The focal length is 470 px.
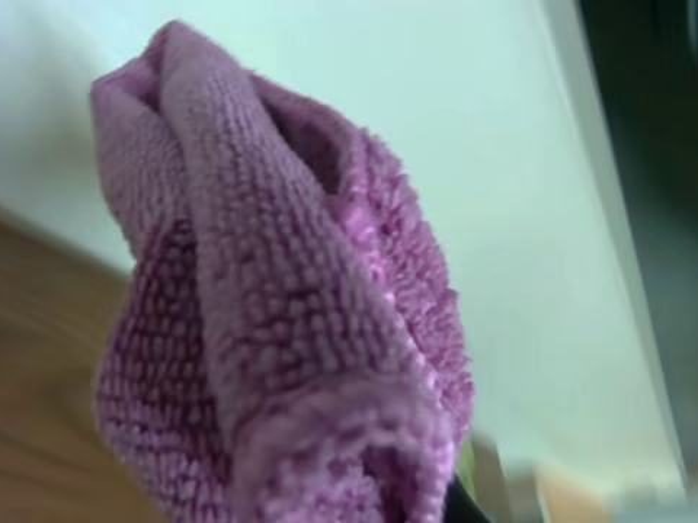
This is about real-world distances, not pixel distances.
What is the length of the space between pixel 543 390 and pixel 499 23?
0.61 metres

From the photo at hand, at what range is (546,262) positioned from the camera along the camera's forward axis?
1.555 feet

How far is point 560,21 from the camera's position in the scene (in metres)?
0.29

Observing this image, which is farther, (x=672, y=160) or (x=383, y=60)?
(x=672, y=160)

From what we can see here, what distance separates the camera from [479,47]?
289 mm

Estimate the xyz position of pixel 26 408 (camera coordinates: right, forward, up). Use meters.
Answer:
(-0.198, 0.298, -0.091)

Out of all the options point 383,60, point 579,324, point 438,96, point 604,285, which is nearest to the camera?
point 383,60

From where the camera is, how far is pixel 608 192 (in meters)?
0.41

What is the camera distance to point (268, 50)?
28.1cm

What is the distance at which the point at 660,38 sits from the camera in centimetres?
31.3

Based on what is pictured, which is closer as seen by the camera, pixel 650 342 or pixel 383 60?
pixel 383 60

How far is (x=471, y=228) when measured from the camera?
0.42 metres

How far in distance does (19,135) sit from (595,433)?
39.89 inches

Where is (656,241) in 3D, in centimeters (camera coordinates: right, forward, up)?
(31.2, 46.2, 2.0)

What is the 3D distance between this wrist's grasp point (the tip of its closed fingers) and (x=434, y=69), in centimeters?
26.4

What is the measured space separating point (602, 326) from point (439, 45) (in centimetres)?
46.2

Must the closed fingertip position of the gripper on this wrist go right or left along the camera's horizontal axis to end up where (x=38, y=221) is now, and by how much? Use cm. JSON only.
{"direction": "left", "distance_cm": 23.1}

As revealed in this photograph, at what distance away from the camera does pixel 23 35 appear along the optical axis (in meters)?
0.27

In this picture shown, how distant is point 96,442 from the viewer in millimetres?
326

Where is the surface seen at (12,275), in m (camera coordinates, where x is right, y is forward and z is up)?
(-0.222, 0.320, -0.009)

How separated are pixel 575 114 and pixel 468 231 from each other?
133 millimetres

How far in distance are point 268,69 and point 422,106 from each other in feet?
0.34

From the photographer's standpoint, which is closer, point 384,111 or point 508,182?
point 384,111

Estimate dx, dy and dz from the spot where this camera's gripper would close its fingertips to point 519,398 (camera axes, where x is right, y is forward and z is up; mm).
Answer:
(274, 656, -189)

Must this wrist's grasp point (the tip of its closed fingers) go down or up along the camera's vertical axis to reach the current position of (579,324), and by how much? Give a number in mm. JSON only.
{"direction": "down", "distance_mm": 46}

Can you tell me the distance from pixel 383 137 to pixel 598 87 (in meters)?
0.16

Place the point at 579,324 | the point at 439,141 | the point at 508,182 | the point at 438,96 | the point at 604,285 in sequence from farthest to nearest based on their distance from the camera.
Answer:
the point at 579,324 → the point at 604,285 → the point at 508,182 → the point at 439,141 → the point at 438,96
